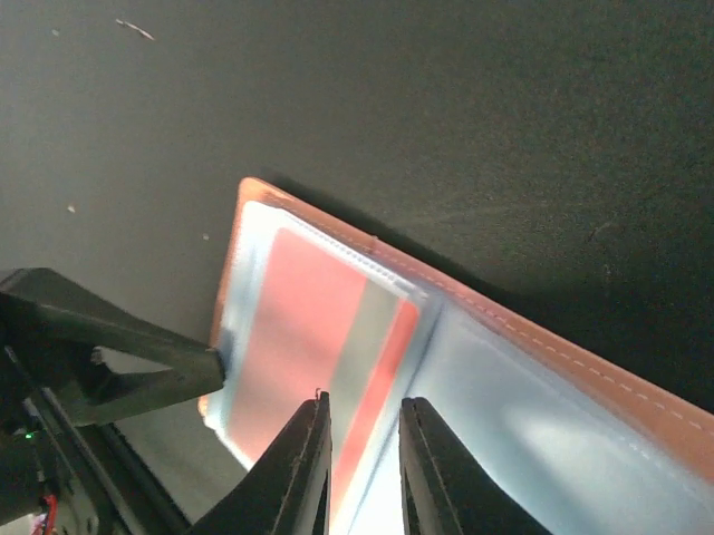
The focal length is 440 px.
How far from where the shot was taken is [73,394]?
165mm

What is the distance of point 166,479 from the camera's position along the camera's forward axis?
22.1cm

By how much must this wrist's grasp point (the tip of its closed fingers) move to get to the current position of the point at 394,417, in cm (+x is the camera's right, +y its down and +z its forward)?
(0.8, 0.6, 1.9)

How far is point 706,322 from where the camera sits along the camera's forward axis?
80 mm

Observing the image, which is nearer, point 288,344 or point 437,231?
point 437,231

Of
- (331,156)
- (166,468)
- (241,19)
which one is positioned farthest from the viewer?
(166,468)

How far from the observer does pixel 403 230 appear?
0.12 metres

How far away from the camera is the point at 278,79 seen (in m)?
0.15

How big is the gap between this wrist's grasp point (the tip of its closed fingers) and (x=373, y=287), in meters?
0.03

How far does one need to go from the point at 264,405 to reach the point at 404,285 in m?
0.07

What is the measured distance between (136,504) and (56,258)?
178mm

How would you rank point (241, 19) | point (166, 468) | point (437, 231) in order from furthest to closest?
point (166, 468) → point (241, 19) → point (437, 231)

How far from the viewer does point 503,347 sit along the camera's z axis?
96 mm

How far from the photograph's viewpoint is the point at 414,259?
11.7 cm

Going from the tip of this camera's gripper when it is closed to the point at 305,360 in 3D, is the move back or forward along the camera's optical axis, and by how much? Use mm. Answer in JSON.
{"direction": "forward", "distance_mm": 37}

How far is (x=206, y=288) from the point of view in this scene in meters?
0.18

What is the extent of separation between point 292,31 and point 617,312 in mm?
126

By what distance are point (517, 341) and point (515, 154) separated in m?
0.04

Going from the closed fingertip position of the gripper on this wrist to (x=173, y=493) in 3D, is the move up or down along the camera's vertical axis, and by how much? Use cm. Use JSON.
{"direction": "down", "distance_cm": 8.0}

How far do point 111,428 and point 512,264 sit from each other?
269mm

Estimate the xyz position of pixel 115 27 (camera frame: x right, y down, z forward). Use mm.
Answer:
(-123, -125, 223)

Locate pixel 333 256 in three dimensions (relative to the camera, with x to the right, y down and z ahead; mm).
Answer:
(-5, -3, 122)

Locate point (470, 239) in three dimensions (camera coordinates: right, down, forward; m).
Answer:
(0.029, -0.007, 0.108)

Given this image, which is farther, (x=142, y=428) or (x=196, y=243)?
(x=142, y=428)

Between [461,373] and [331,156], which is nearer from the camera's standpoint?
[461,373]

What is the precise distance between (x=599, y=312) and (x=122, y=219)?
22.9 cm

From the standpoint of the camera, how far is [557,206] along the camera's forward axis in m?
0.10
